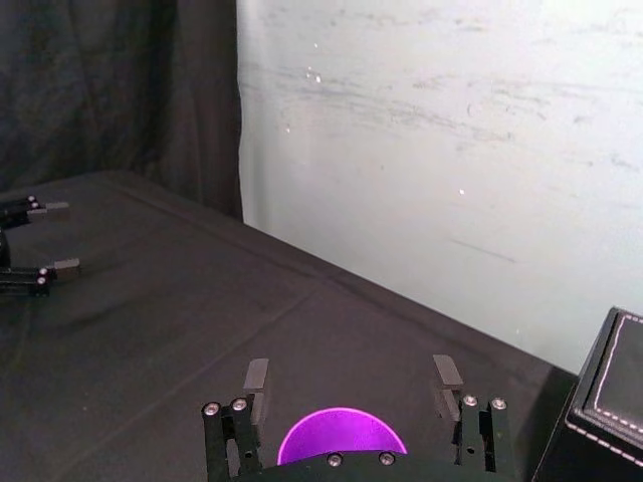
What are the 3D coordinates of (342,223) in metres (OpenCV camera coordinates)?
(0.035, -0.051, 0.842)

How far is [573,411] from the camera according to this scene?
0.216 meters

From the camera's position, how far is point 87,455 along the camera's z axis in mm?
283

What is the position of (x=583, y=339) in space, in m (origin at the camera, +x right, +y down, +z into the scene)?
(0.390, 0.140, 0.593)

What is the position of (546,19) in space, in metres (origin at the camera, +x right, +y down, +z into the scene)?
(0.274, -0.284, 0.487)

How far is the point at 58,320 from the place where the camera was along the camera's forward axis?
0.406 metres

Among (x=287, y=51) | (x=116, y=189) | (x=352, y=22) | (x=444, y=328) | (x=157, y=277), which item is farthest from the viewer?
(x=287, y=51)

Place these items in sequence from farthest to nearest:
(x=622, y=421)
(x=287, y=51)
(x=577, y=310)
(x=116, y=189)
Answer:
(x=287, y=51)
(x=116, y=189)
(x=577, y=310)
(x=622, y=421)

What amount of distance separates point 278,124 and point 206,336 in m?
0.588

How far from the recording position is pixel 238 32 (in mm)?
842

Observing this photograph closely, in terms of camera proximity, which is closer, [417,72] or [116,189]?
[417,72]

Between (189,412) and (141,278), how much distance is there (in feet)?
0.716

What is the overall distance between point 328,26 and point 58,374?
658mm

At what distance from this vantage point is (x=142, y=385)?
0.339m

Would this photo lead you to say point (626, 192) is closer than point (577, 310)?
Yes

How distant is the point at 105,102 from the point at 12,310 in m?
0.462

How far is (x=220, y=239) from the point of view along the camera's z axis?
567 mm

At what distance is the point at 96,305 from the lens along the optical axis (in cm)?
42.9

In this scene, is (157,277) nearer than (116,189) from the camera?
Yes

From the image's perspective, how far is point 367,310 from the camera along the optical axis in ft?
1.429

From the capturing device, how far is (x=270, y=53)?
2.639 ft

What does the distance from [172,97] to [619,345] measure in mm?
837

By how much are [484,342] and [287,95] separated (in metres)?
0.634
